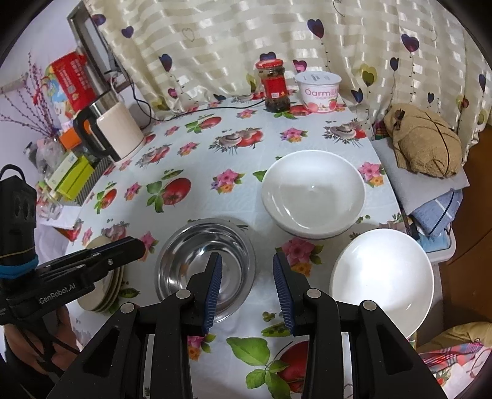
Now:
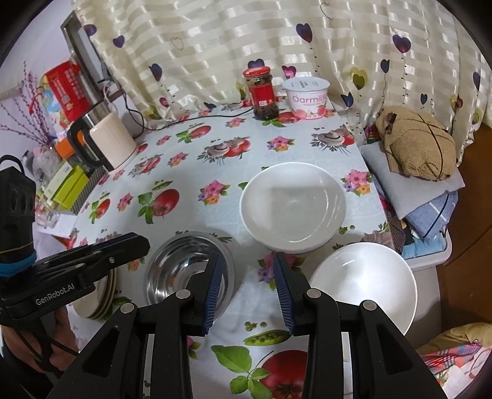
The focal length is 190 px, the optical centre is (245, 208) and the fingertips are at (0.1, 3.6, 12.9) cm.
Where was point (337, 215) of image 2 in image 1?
[355, 202]
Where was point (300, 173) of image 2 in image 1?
[319, 160]
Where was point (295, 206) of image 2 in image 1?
[313, 193]
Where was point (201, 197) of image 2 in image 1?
[214, 185]
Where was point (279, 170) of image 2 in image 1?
[299, 157]
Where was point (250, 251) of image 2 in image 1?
[267, 239]
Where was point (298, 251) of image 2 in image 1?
[319, 236]
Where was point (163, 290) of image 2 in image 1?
[176, 279]
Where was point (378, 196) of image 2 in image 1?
[391, 188]
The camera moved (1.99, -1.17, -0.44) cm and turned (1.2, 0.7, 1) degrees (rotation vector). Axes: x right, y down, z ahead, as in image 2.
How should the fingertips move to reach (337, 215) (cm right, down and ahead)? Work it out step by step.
Match in image 1: (355, 202)
Lens distortion: too large to triangulate
Estimated depth ≈ 17.3 cm
Right of the camera ≈ 9.1 cm
Down from the camera ≈ 0.6 cm
Offset = (right, down, depth) − fingertips = (9.1, 0.6, 17.3) − (0.1, 3.6, 12.9) = (9.0, -3.0, 4.4) cm
Would closing now pinch that exact spot? no
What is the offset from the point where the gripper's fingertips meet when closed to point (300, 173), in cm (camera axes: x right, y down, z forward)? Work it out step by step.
Match in image 1: (319, 160)
Lens distortion: too large to triangulate
Estimated depth ≈ 21.4 cm
Right of the camera ≈ 6.5 cm
Down from the camera ≈ -4.2 cm
Offset = (right, down, depth) − fingertips = (6.5, -4.2, 21.4) − (0.1, 3.6, 12.9) = (6.4, -7.8, 8.5) cm
Would closing now pinch that exact spot? no
